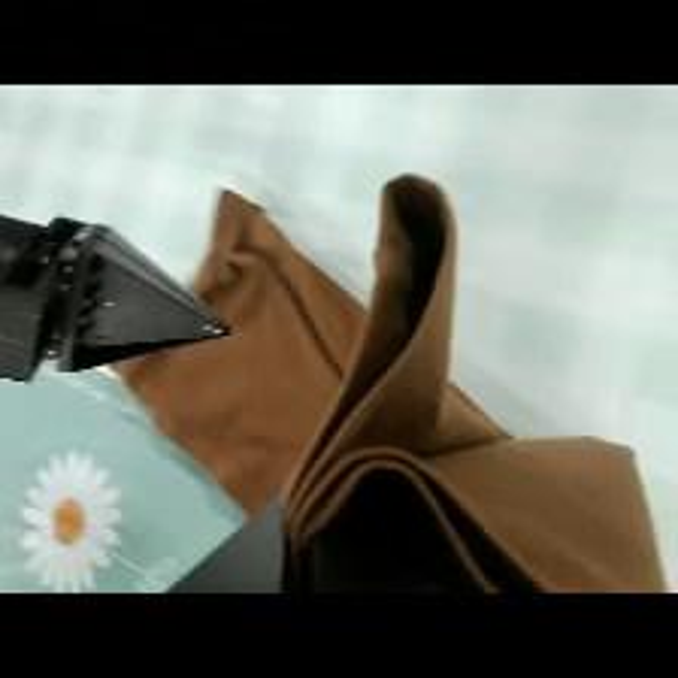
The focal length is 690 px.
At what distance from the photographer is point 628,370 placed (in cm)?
41.5

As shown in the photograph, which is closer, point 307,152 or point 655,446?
point 655,446

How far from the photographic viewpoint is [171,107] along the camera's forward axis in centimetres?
64.2

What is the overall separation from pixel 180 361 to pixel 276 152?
190 mm

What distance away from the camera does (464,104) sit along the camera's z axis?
0.495m

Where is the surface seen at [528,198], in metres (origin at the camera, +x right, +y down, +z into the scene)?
(0.156, -0.119, 0.463)

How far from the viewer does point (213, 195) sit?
59.9cm

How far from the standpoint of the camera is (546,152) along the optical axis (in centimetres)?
46.2

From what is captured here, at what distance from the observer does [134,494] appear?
58.7 cm

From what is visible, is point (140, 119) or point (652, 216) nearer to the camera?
point (652, 216)

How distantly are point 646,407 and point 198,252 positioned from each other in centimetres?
36.7

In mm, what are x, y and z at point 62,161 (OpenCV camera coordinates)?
(-235, -218, 704)

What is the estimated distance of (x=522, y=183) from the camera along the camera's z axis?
0.466 m

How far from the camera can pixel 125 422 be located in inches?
23.84

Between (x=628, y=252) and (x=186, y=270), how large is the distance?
1.130 feet

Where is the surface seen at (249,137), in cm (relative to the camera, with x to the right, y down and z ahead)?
(-3.8, -20.3, 59.0)

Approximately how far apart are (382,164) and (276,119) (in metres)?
0.113

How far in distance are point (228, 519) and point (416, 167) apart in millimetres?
299

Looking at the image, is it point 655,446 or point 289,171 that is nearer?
point 655,446

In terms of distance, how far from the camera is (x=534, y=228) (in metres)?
0.458

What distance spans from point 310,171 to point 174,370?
0.196 m
